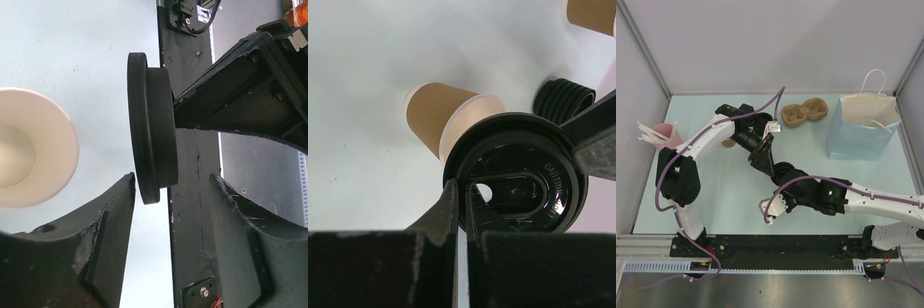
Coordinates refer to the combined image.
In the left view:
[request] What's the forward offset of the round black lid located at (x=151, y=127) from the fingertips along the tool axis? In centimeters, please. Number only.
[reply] 1.0
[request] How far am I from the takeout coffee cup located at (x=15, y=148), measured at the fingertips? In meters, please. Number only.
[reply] 0.194
